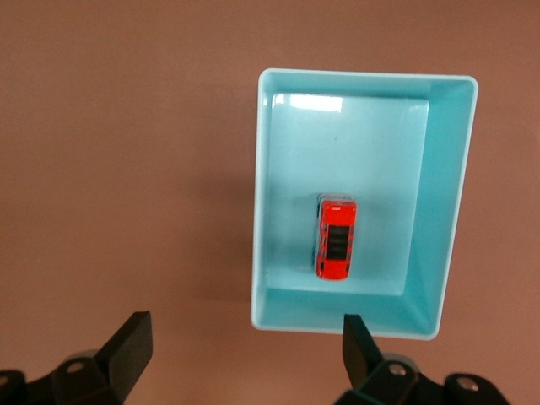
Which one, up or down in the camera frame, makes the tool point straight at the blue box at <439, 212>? up
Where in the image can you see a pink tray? not in the image
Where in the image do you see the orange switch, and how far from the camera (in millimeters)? no orange switch in this image
